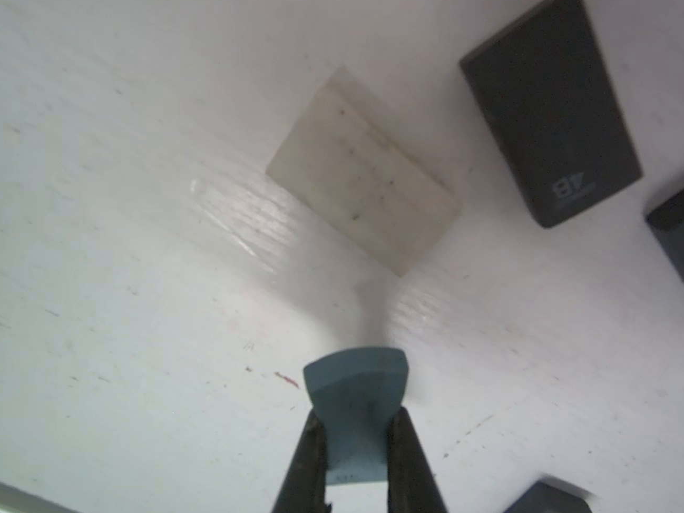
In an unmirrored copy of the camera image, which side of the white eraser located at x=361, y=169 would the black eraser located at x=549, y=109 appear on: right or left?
Right.
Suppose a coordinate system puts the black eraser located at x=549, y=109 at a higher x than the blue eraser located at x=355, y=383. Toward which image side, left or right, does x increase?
Right.
